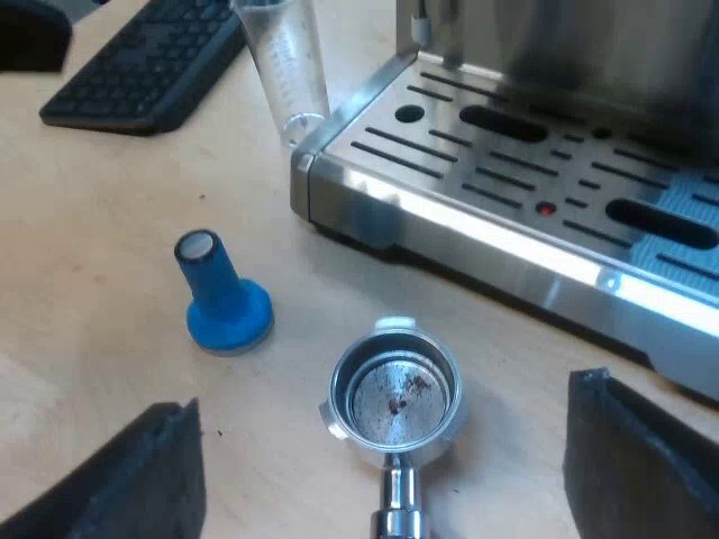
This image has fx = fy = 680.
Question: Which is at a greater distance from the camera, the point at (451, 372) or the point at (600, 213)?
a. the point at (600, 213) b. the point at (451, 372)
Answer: a.

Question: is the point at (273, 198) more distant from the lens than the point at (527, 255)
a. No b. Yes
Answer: b.

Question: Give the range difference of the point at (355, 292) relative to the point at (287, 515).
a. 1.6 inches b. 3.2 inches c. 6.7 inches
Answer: b.

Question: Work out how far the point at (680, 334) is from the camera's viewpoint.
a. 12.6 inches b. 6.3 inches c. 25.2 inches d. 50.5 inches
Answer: a.

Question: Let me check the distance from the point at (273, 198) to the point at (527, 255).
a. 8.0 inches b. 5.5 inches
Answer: a.

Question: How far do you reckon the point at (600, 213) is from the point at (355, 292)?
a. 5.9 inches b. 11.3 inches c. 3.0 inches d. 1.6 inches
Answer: a.

